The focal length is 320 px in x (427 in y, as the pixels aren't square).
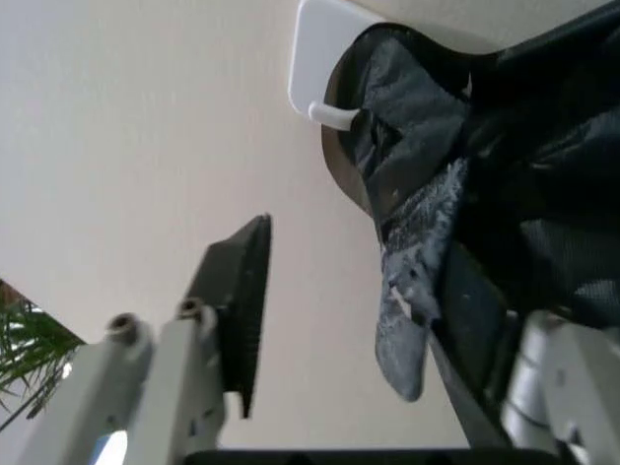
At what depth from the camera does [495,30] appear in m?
0.132

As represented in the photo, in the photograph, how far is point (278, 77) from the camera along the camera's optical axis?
18.1 cm

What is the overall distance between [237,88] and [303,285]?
0.125 metres

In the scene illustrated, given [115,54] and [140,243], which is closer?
[115,54]

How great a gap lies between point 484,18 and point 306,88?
8.5cm

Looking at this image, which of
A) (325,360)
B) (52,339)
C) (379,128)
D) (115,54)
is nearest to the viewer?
(379,128)

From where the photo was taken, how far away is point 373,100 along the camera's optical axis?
0.439ft

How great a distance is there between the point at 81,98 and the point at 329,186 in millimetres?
222

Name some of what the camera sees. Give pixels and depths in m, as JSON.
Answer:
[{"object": "hook", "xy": [329, 56], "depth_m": 0.161}]

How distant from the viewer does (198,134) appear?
0.229 m

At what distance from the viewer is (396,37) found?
0.130 m

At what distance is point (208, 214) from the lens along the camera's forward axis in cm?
26.8

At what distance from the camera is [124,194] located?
0.306m

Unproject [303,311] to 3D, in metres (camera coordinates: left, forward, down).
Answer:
(0.006, 0.281, 0.052)

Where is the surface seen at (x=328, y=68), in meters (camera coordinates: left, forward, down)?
(-0.010, 0.163, -0.063)

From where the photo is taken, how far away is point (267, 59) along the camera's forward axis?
0.587 ft

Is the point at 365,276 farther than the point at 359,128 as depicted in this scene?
Yes

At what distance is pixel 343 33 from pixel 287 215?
105 mm
